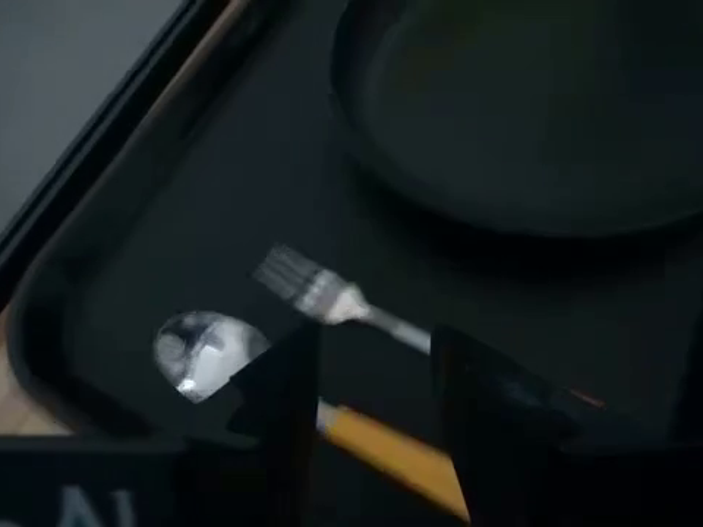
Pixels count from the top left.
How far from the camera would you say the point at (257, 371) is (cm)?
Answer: ~7.8 cm.
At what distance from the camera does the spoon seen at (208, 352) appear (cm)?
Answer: ~24.3 cm.
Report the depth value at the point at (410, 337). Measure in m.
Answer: ~0.245 m.
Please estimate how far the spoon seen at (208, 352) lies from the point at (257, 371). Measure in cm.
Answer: ~17.7 cm.
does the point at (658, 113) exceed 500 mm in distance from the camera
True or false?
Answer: False.
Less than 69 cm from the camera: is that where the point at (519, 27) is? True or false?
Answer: True.
